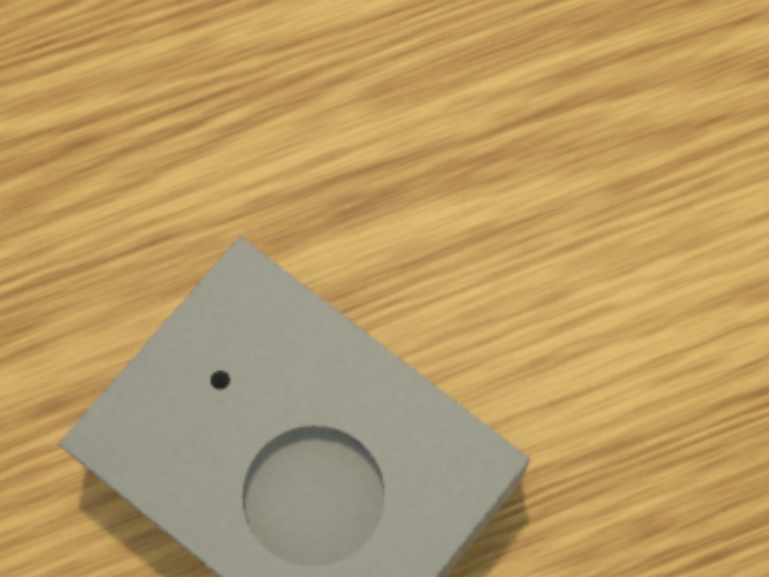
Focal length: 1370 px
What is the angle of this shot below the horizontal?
71°.
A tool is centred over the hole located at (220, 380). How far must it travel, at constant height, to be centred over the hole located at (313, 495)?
5 centimeters.
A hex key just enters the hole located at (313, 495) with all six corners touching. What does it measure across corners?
4 centimeters.
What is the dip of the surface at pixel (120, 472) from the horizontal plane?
0°.
